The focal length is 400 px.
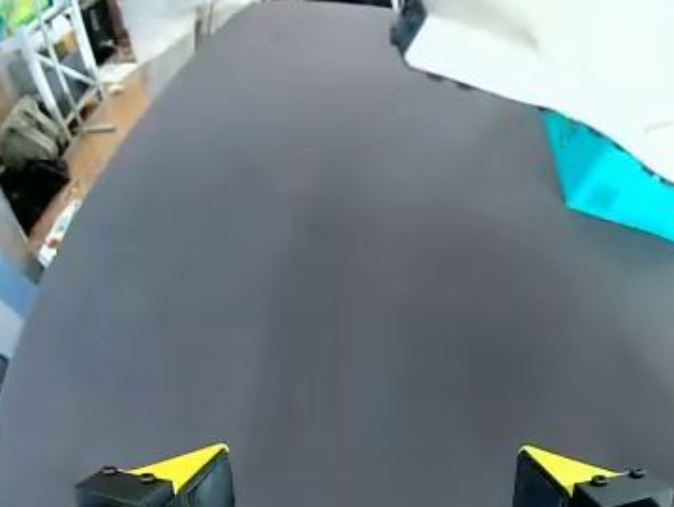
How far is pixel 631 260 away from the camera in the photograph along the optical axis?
0.424 m

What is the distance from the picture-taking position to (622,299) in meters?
0.390

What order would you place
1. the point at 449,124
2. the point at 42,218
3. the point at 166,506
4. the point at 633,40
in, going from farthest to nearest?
1. the point at 42,218
2. the point at 449,124
3. the point at 633,40
4. the point at 166,506

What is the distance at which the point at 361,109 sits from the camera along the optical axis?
1.831ft

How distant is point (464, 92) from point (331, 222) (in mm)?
365

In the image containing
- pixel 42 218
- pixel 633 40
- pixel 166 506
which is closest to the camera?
pixel 166 506

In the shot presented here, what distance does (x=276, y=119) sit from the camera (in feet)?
1.779

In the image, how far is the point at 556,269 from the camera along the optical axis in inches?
16.11

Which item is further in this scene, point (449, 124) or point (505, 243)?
point (449, 124)

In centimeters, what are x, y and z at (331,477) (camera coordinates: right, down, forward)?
(-0.8, 18.3, 28.7)

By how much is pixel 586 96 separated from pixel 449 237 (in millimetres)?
262

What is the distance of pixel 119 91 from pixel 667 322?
2.606 metres

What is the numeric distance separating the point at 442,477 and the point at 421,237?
25.0 centimetres

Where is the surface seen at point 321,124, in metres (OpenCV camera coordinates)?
(-0.023, -0.181, 0.534)

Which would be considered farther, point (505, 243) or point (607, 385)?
point (505, 243)

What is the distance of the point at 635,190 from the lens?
402mm

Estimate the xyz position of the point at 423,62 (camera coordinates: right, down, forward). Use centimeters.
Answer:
(4.6, -11.0, 20.3)

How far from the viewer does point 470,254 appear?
16.38 inches

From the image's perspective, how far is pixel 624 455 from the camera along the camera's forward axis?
28.3cm

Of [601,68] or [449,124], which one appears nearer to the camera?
[601,68]

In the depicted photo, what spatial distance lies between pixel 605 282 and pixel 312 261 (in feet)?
1.153

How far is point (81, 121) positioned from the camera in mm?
1748

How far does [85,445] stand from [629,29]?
51.6 cm
